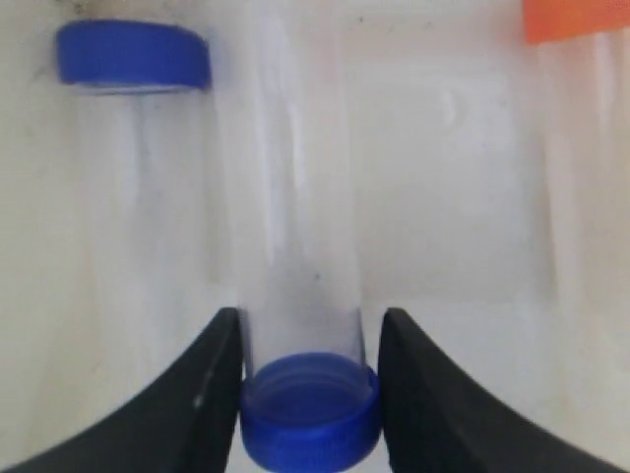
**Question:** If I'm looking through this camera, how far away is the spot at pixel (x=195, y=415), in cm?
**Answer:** 7.3 centimeters

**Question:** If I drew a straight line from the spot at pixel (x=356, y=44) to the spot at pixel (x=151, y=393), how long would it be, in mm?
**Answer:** 98 millimeters

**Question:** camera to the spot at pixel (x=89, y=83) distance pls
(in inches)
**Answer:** 4.3 inches

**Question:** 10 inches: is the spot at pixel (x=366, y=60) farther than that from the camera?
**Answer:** No

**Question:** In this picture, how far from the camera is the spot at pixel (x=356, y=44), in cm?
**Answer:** 13.0 centimeters

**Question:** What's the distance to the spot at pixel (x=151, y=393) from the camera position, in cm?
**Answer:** 7.9 centimeters

